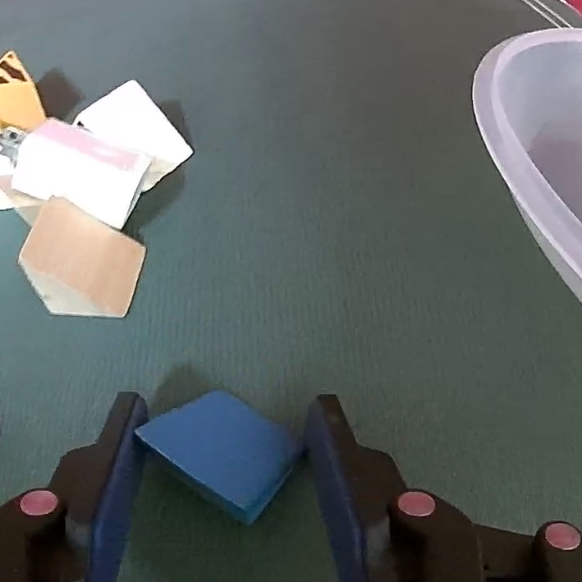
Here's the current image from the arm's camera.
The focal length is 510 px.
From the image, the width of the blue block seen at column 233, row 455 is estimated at 0.031m.
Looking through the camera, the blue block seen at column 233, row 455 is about 0.110m away.
